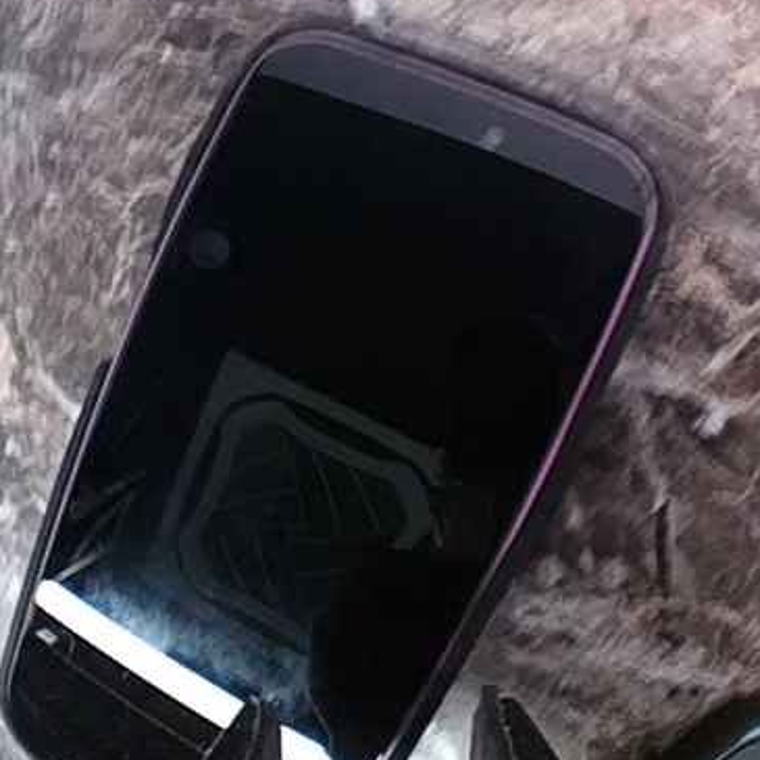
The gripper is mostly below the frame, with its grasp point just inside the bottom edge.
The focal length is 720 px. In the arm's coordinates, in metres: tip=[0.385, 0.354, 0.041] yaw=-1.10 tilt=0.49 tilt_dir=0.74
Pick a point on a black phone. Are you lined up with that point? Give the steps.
Black phone: at (352, 429)
Spot straight below the gripper: (390, 696)
Gap right in the picture ≈ -0.006 m
Gap up in the picture ≈ 0.043 m
Picture right, in the arm's axes = (cos(yaw), sin(yaw)) = (cos(-1.10), sin(-1.10)) = (0.454, -0.891)
Picture up, in the arm's axes = (-sin(yaw), cos(yaw)) = (0.891, 0.454)
Move = gap right × picture right + gap up × picture up = -0.006 × (0.454, -0.891) + 0.043 × (0.891, 0.454) = (0.036, 0.025) m
Goal = tip + move = (0.385, 0.354) + (0.036, 0.025) = (0.421, 0.379) m
Distance to move = √(0.036² + 0.025²) = 0.044 m
Lined up (within 0.02 m)? 0.044 ≥ 0.02, so no
